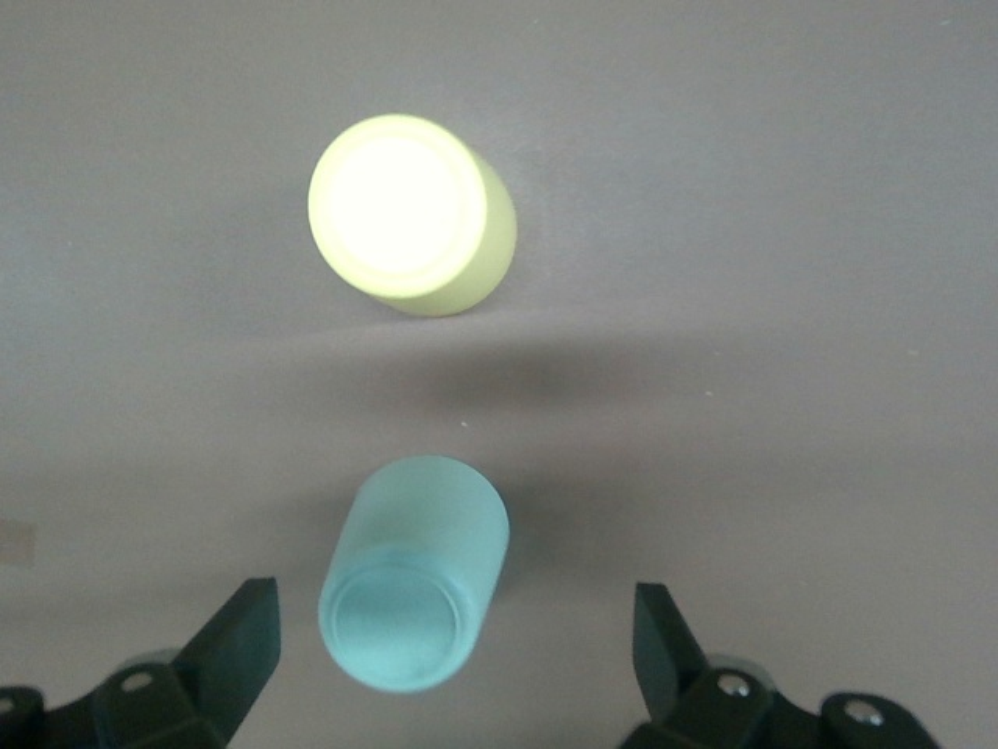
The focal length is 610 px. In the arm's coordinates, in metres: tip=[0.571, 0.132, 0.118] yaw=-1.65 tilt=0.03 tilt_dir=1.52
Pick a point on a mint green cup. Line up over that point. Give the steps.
Mint green cup: pixel (424, 539)
Where the gripper would land: (483, 479)
Gap right in the image: about -0.018 m
Gap up in the image: about -0.003 m
Image right, in the arm's axes = (cos(yaw), sin(yaw)) = (cos(-1.65), sin(-1.65)) = (-0.079, -0.997)
Image up, in the arm's axes = (-sin(yaw), cos(yaw)) = (0.997, -0.079)
Move = gap right * image right + gap up * image up = -0.018 * (-0.079, -0.997) + (-0.003) * (0.997, -0.079) = (-0.002, 0.018) m
Goal = tip + move = (0.571, 0.132) + (-0.002, 0.018) = (0.569, 0.150) m
Length of the move = sqrt((-0.002)^2 + 0.018^2) = 0.018 m
Lined up before moving (within 0.02 m)? 0.018 < 0.02, so yes
